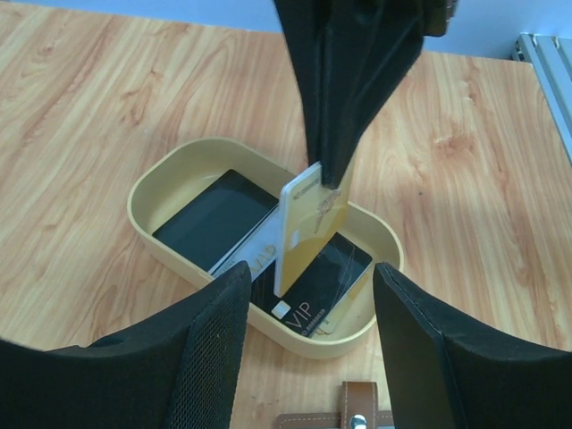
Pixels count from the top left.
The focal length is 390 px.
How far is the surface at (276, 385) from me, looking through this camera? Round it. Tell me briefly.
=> The camera is separated from the surface at (276, 385) by 24cm.
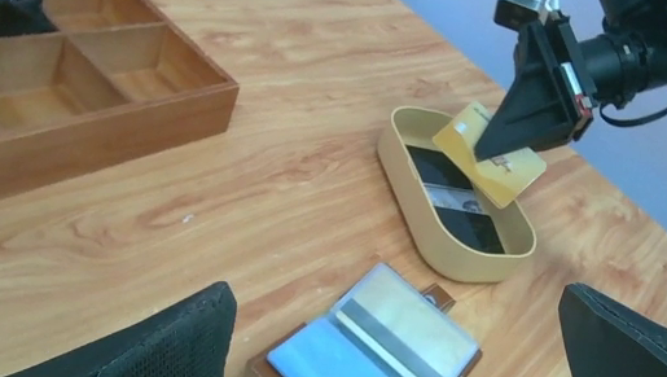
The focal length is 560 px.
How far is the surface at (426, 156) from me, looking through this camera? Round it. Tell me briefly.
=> The camera is separated from the surface at (426, 156) by 55cm.
